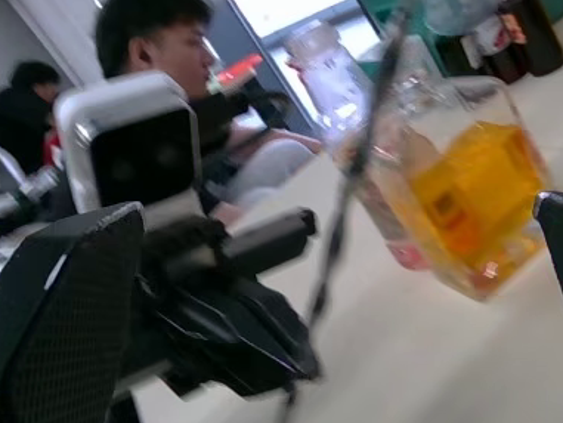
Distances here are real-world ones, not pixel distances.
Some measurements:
- the spot at (271,225) distance from the spot at (395,265): 207mm.
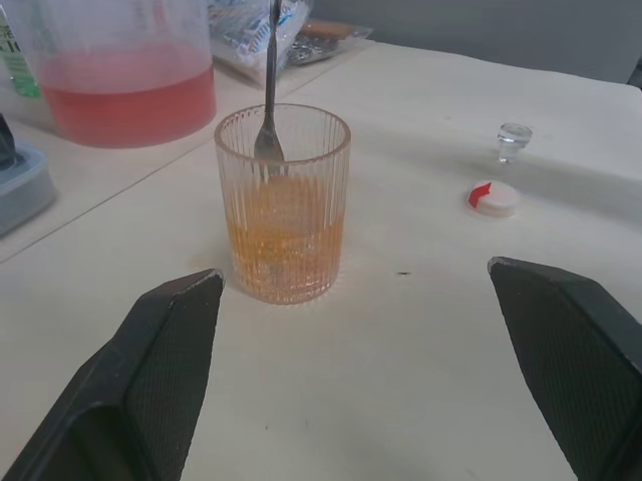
- the spot at (259,141) distance from the spot at (293,278): 81mm.
